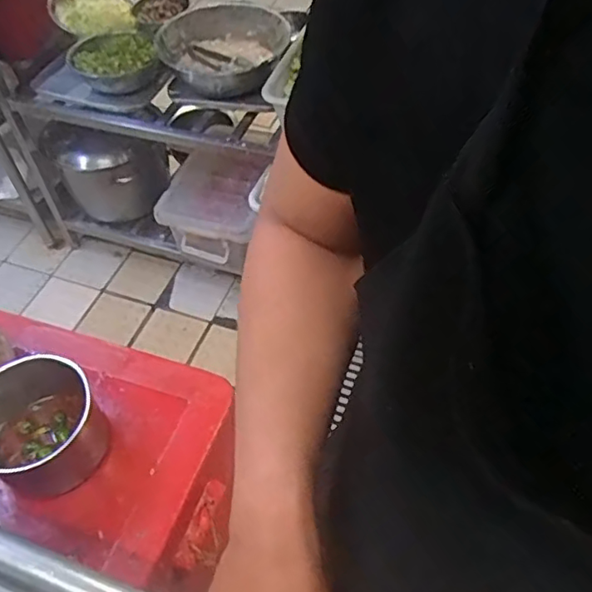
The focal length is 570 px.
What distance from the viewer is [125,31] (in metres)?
1.587

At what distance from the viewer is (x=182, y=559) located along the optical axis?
88.8cm

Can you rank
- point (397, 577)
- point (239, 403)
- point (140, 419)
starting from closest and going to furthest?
1. point (397, 577)
2. point (239, 403)
3. point (140, 419)

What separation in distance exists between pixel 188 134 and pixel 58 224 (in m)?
0.751

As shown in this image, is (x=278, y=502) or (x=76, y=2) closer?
(x=278, y=502)

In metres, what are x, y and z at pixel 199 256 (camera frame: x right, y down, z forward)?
(-0.280, -0.113, 1.643)

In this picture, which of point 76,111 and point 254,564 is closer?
point 254,564

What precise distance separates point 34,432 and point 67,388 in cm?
8.7

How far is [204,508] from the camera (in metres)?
0.931

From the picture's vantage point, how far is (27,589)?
560mm

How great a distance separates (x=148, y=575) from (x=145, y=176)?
1.186 metres

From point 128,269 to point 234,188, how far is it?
1.530 ft

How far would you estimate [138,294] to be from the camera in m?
1.800

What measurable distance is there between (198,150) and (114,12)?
0.444 meters

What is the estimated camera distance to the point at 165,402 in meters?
0.982

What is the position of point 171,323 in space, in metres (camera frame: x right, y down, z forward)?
(-0.378, 0.085, 1.722)

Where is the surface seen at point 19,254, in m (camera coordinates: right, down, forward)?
(-0.945, -0.140, 1.939)

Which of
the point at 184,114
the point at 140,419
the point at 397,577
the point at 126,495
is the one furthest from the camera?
the point at 184,114

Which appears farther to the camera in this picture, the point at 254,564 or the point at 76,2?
the point at 76,2

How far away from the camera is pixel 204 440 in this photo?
3.108 feet

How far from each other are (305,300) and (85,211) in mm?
1571

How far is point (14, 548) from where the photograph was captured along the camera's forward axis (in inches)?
22.27

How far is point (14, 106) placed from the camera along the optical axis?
1.498 meters
